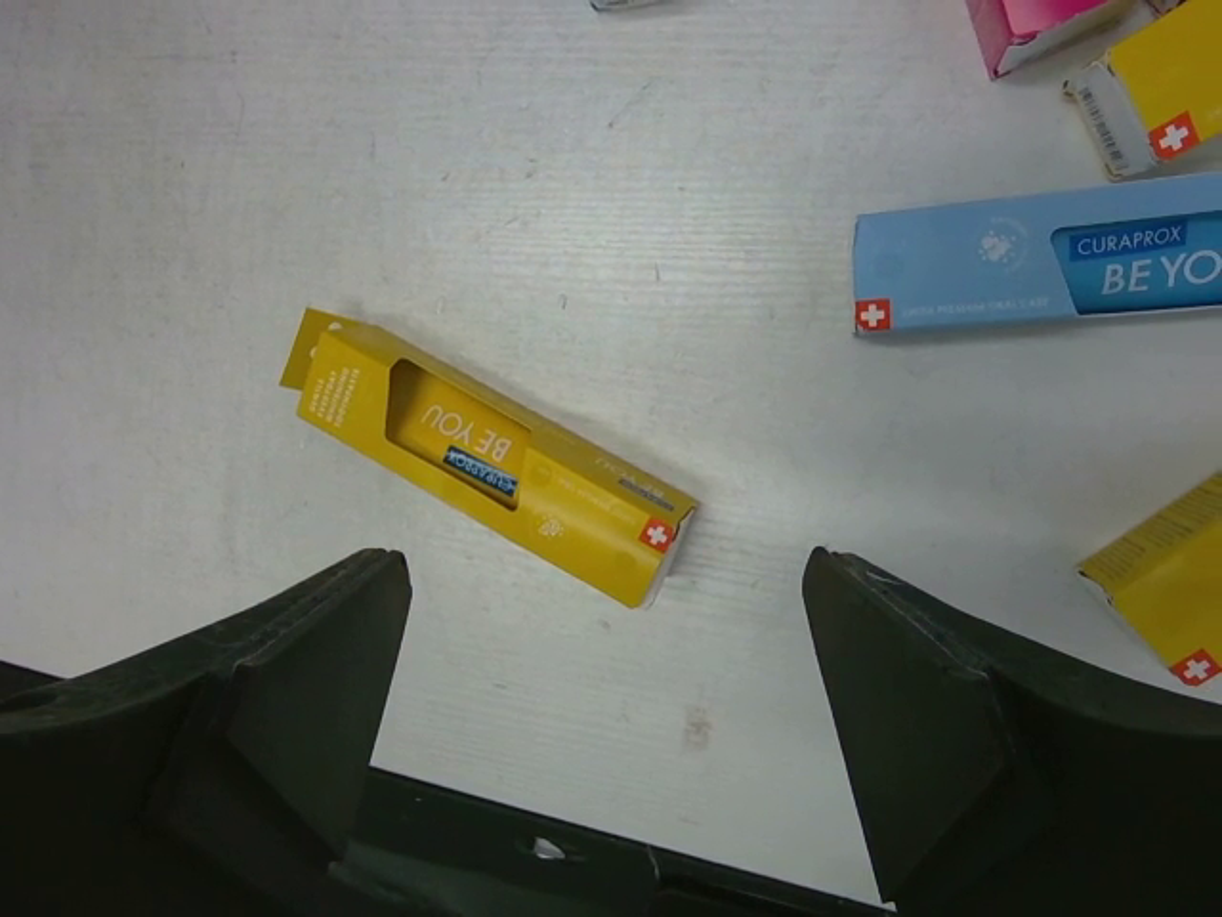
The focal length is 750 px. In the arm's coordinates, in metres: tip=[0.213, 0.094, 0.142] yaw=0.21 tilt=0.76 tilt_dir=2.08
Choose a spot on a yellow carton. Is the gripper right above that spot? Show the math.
Yellow carton: pixel (541, 486)
Going straight down, the gripper lands at: (702, 449)
Offset right in the image: about -0.053 m
Offset up in the image: about -0.010 m
Image right, in the arm's axes = (cos(yaw), sin(yaw)) = (cos(0.21), sin(0.21)) = (0.978, 0.208)
Image up, in the arm's axes = (-sin(yaw), cos(yaw)) = (-0.208, 0.978)
Move = offset right * image right + offset up * image up = -0.053 * (0.978, 0.208) + (-0.010) * (-0.208, 0.978) = (-0.050, -0.021) m
Goal = tip + move = (0.213, 0.094) + (-0.050, -0.021) = (0.163, 0.073) m
Distance to move = sqrt((-0.050)^2 + (-0.021)^2) = 0.054 m
Lined up (within 0.02 m)? 0.054 >= 0.02, so no
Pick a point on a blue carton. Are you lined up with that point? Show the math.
Blue carton: pixel (1114, 249)
Going straight down, the gripper lands at: (702, 449)
Offset right in the image: about 0.124 m
Offset up in the image: about 0.069 m
Image right, in the arm's axes = (cos(yaw), sin(yaw)) = (cos(0.21), sin(0.21)) = (0.978, 0.208)
Image up, in the arm's axes = (-sin(yaw), cos(yaw)) = (-0.208, 0.978)
Move = offset right * image right + offset up * image up = 0.124 * (0.978, 0.208) + 0.069 * (-0.208, 0.978) = (0.107, 0.093) m
Goal = tip + move = (0.213, 0.094) + (0.107, 0.093) = (0.320, 0.187) m
Distance to move = sqrt(0.107^2 + 0.093^2) = 0.142 m
Lined up (within 0.02 m)? 0.142 >= 0.02, so no
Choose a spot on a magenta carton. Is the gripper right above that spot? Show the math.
Magenta carton: pixel (1016, 29)
Going straight down, the gripper lands at: (702, 449)
Offset right in the image: about 0.093 m
Offset up in the image: about 0.130 m
Image right, in the arm's axes = (cos(yaw), sin(yaw)) = (cos(0.21), sin(0.21)) = (0.978, 0.208)
Image up, in the arm's axes = (-sin(yaw), cos(yaw)) = (-0.208, 0.978)
Move = offset right * image right + offset up * image up = 0.093 * (0.978, 0.208) + 0.130 * (-0.208, 0.978) = (0.064, 0.146) m
Goal = tip + move = (0.213, 0.094) + (0.064, 0.146) = (0.277, 0.240) m
Distance to move = sqrt(0.064^2 + 0.146^2) = 0.159 m
Lined up (within 0.02 m)? 0.159 >= 0.02, so no
